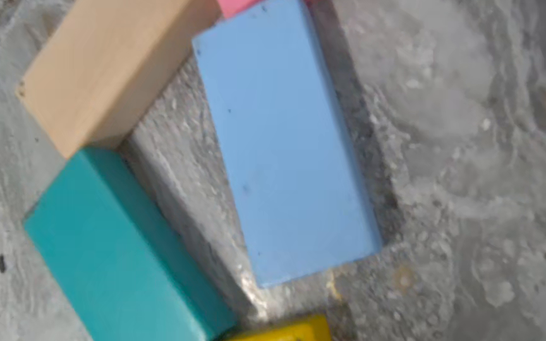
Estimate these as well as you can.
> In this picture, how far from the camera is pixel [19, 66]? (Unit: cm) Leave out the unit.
15
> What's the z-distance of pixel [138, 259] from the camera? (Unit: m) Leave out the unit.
0.11
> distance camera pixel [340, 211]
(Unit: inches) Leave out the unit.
4
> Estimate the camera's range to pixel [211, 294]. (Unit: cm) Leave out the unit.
11
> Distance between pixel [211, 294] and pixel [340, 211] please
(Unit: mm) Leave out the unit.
43
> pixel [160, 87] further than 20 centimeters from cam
no
